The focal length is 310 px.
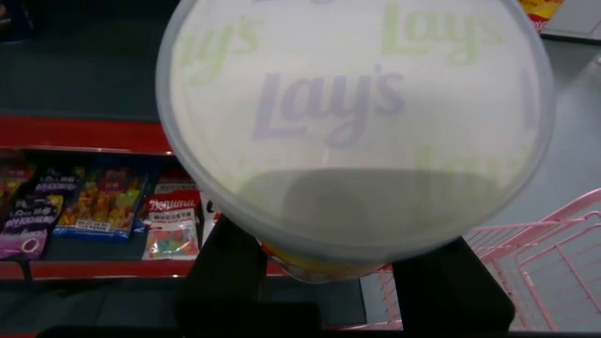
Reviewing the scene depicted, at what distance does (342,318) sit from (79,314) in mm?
814

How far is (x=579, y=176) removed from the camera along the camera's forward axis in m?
1.859

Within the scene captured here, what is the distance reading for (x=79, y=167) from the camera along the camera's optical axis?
2.619ft

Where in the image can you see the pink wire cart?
[554,263]

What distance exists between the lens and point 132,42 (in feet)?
1.701

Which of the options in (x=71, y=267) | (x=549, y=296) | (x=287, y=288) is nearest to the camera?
(x=71, y=267)

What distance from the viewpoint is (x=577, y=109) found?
2262 mm

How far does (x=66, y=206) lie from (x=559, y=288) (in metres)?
1.827

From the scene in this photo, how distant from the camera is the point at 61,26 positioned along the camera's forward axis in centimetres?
52.0

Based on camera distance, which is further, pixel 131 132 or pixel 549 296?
pixel 549 296

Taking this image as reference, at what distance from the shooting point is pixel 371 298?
114.1 centimetres

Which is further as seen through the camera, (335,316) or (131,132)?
(335,316)

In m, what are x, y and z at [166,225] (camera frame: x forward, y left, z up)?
(0.716, 0.308, -0.127)

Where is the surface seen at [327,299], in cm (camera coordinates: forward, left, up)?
(104.4, -9.1, -43.5)

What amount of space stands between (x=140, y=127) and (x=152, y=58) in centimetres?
16.4

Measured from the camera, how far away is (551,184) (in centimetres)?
178.9

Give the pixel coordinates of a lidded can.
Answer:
[357, 122]

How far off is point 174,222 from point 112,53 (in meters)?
0.383

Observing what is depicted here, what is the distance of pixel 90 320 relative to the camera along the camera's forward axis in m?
0.926
